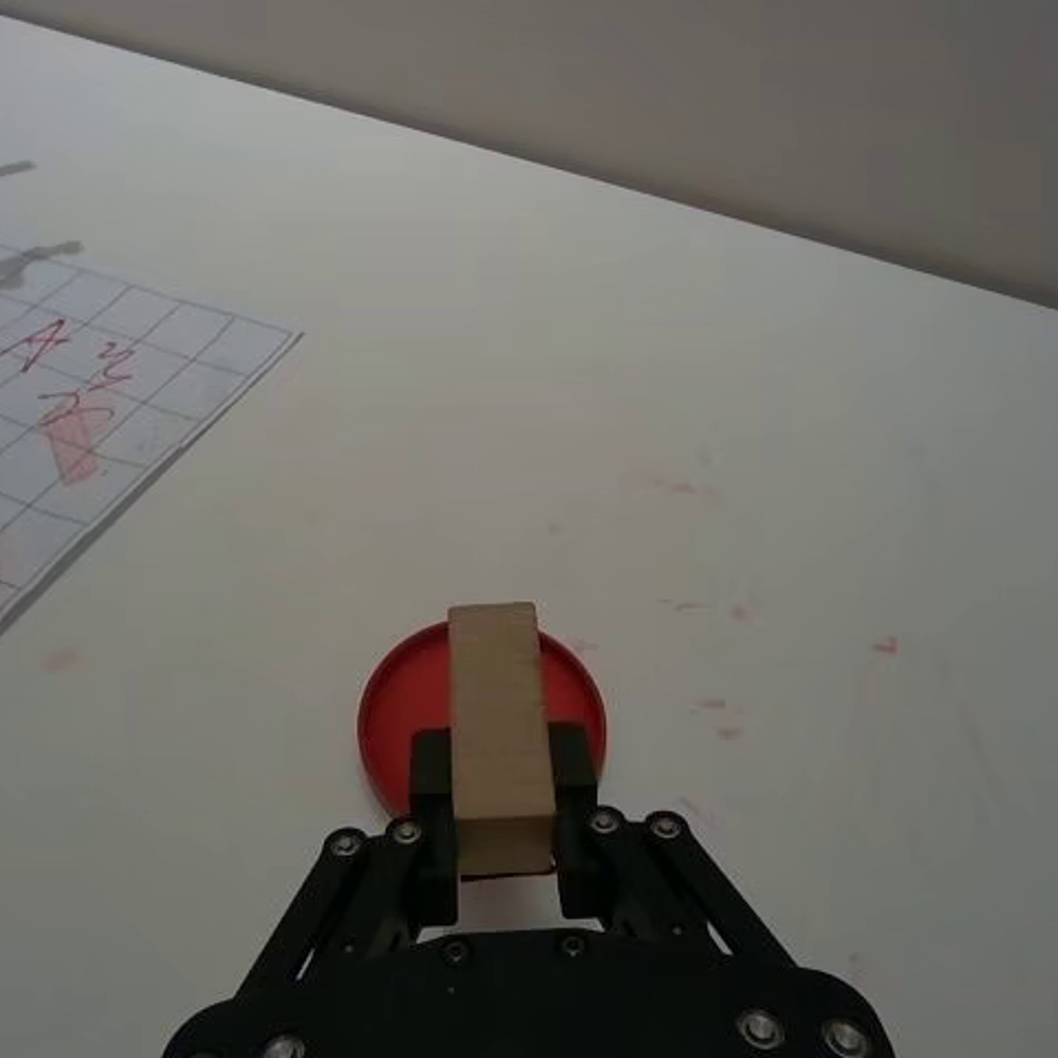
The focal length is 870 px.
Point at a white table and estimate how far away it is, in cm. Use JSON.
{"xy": [834, 417], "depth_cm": 32.9}
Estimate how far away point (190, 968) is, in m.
0.201
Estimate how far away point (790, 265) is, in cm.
39.1
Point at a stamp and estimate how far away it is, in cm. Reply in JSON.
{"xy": [499, 739], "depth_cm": 16.1}
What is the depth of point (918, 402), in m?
0.337
